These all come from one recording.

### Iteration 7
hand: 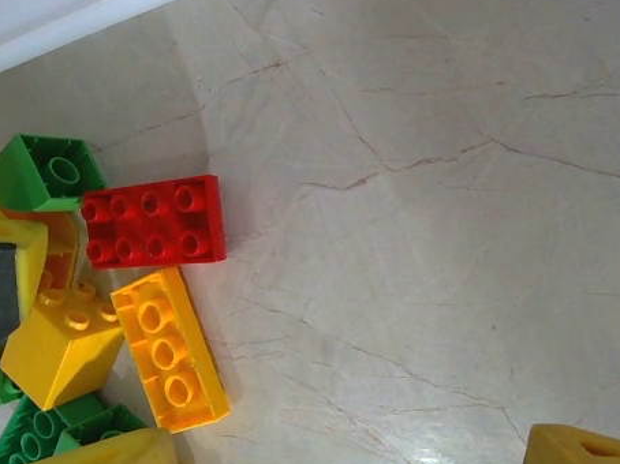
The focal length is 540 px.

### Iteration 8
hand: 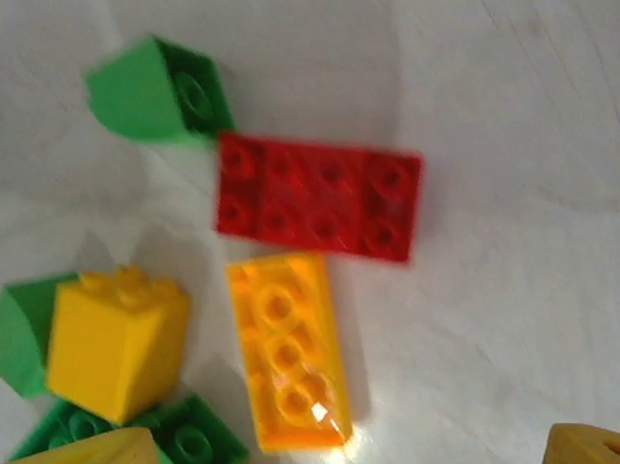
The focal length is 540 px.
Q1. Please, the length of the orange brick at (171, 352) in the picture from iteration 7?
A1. 6.5 cm

